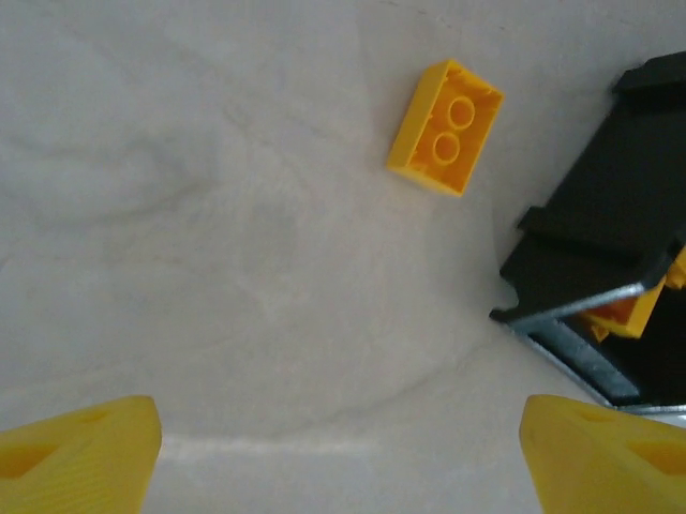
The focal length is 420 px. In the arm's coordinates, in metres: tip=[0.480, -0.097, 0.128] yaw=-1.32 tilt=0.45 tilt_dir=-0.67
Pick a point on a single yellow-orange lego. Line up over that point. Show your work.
Single yellow-orange lego: at (445, 129)
Going straight down, the gripper lands at: (254, 298)
Error right in the image ≈ 0.080 m
Error up in the image ≈ 0.072 m
Image right, in the arm's axes = (cos(yaw), sin(yaw)) = (cos(-1.32), sin(-1.32)) = (0.248, -0.969)
Image up, in the arm's axes = (-sin(yaw), cos(yaw)) = (0.969, 0.248)
Move = error right * image right + error up * image up = 0.080 * (0.248, -0.969) + 0.072 * (0.969, 0.248) = (0.090, -0.060) m
Goal = tip + move = (0.480, -0.097) + (0.090, -0.060) = (0.570, -0.157) m
Distance to move = sqrt(0.090^2 + (-0.060)^2) = 0.108 m
Lined up to begin with (within 0.02 m)? 0.108 >= 0.02, so no
